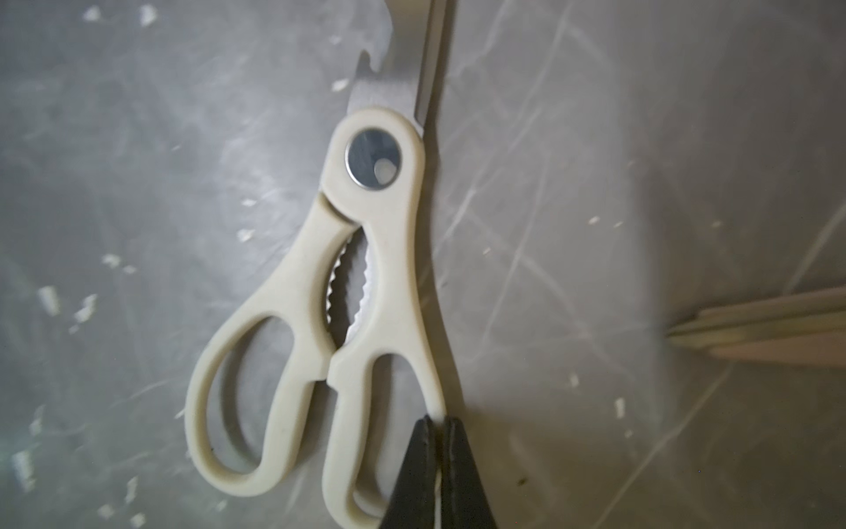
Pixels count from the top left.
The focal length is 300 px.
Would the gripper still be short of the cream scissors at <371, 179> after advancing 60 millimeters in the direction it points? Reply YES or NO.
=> NO.
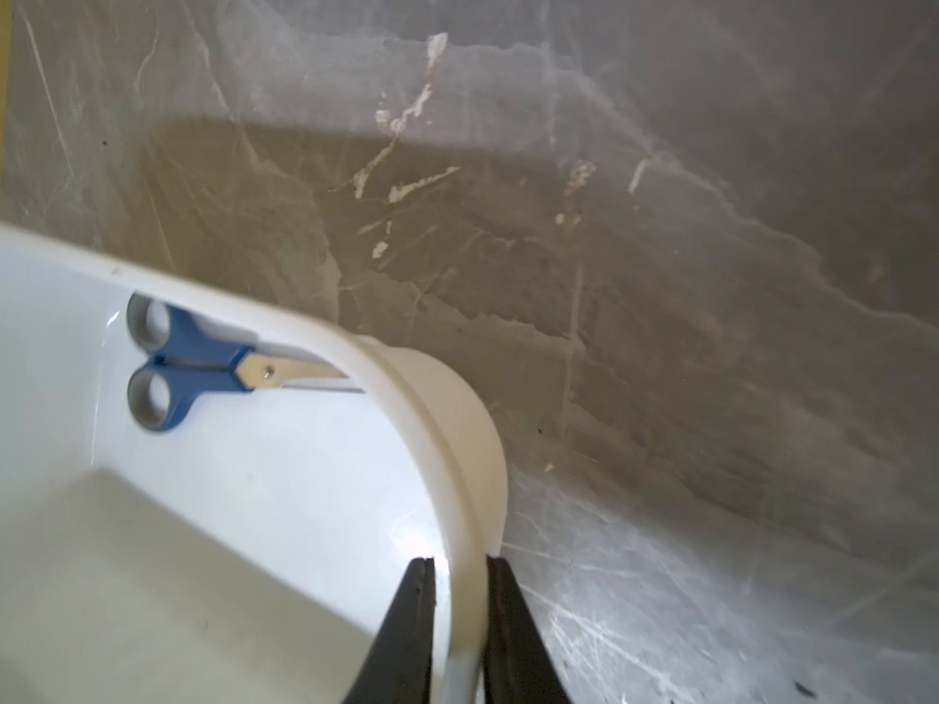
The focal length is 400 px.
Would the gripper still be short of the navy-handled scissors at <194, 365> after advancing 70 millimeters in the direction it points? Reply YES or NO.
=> YES.
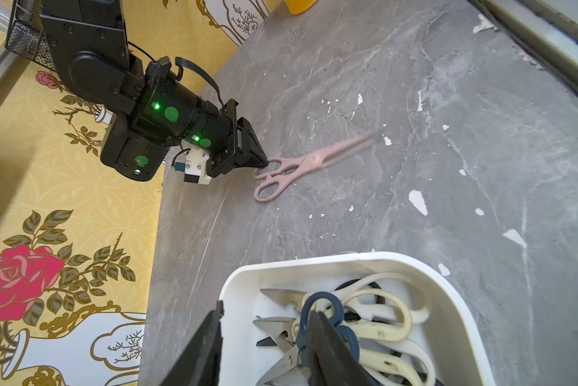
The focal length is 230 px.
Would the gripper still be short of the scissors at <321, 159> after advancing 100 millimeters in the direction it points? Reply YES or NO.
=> YES.
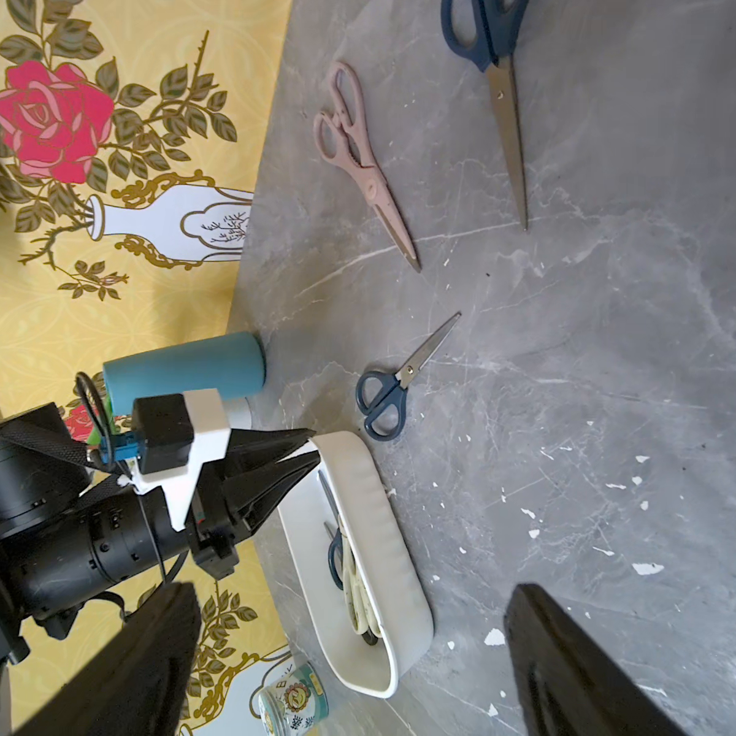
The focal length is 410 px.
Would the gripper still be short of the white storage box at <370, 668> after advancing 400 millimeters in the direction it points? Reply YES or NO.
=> NO.
